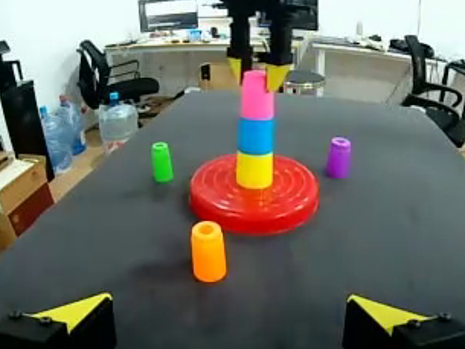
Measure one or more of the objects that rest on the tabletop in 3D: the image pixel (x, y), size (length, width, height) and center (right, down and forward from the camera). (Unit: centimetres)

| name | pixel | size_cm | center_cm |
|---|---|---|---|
| orange cup | [209, 264] | [3.0, 2.6, 5.3] | [-2.2, 7.6, 29.9] |

